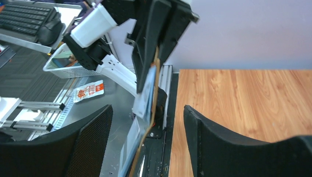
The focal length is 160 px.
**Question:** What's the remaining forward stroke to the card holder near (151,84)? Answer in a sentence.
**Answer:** Along where the gripper points, the separation between its tips and the card holder near (151,84) is 0.040 meters.

